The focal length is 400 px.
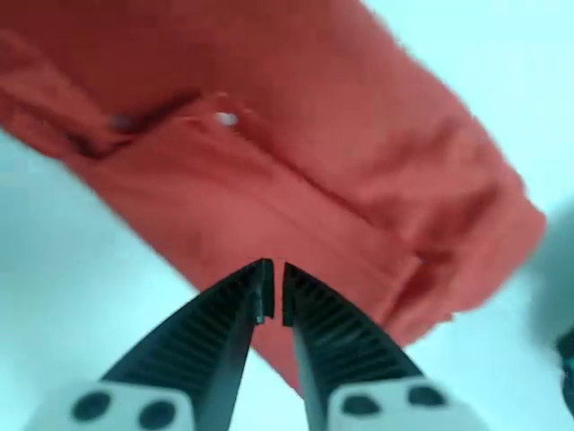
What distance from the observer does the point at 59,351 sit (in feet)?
0.632

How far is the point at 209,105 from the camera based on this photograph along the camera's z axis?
0.531ft

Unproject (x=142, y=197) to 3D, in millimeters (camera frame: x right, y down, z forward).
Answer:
(-65, -8, 170)

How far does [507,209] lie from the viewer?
0.560 feet

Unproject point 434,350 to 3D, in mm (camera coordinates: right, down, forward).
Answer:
(67, 65, 196)

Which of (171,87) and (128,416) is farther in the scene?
(171,87)

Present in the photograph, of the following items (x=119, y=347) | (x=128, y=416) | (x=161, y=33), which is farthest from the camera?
(x=119, y=347)

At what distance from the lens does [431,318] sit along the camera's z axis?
0.605 ft

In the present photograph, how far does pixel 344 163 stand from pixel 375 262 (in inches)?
1.87

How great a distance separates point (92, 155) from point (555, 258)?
8.07 inches

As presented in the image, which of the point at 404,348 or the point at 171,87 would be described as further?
the point at 404,348

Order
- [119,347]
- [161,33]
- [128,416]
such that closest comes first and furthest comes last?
1. [128,416]
2. [161,33]
3. [119,347]

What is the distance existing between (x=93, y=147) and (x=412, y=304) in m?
0.151

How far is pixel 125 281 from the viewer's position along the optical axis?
0.182 metres

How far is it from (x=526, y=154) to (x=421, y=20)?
0.070 meters

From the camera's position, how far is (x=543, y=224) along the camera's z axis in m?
0.177

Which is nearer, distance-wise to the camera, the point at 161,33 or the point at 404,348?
the point at 161,33

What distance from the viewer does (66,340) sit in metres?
0.191

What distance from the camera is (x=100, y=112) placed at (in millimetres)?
163

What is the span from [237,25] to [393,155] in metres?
0.079

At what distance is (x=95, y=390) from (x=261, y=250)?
0.356 ft

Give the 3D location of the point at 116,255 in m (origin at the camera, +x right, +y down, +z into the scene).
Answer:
(-0.080, 0.017, 0.179)

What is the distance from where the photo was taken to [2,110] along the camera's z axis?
0.159m
